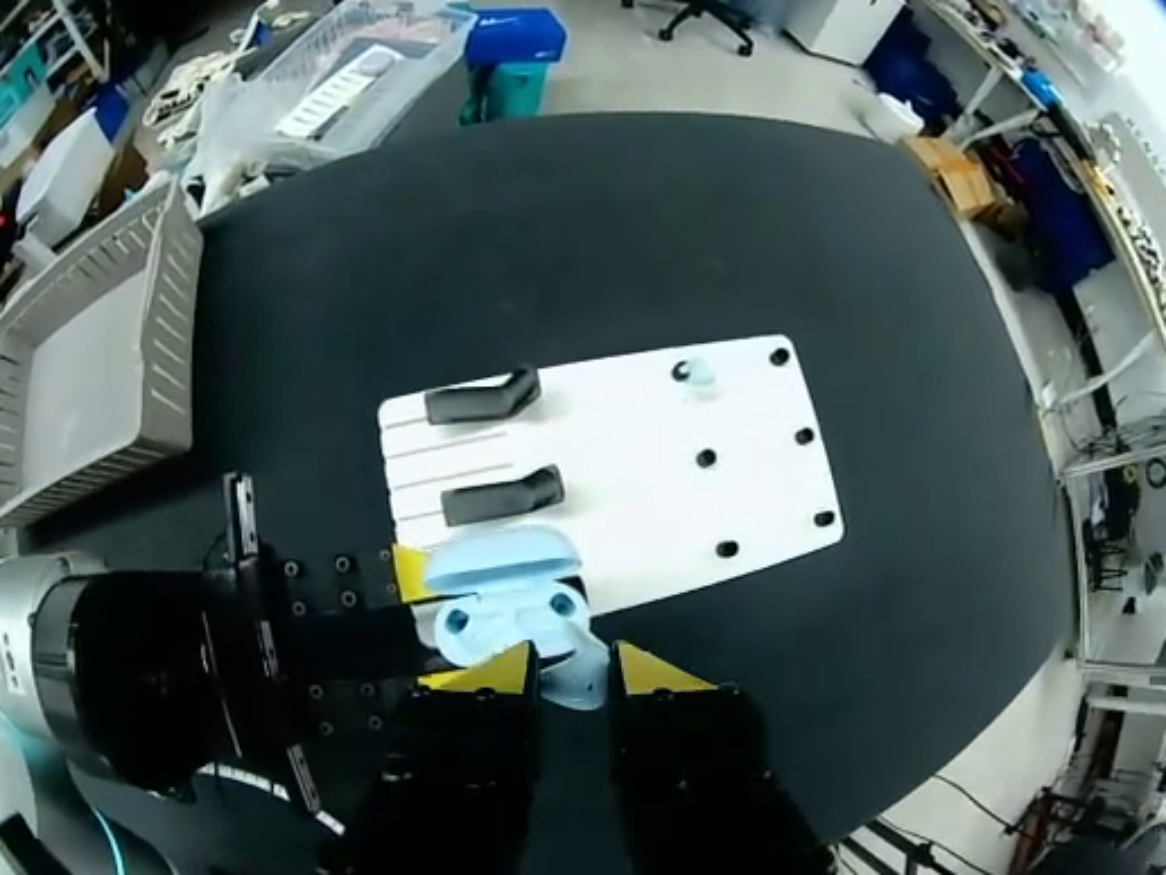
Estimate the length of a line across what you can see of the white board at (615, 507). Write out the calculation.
Actual span ≈ 15.8 cm
Opposite edges: (587, 362), (635, 604)
Span in pixels = √((635 - 587)² + (604 - 362)²) = 247 px
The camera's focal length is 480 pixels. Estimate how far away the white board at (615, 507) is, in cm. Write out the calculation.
Depth = focal length · actual span / span in pixels = 480 · 15.8 / 247 = 30.7 cm
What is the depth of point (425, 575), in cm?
13.5
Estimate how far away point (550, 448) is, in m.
0.296
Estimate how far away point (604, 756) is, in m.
0.271
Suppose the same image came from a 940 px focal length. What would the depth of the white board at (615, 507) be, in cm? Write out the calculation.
Depth = focal length · actual span / span in pixels = 940 · 15.8 / 247 = 60.1 cm
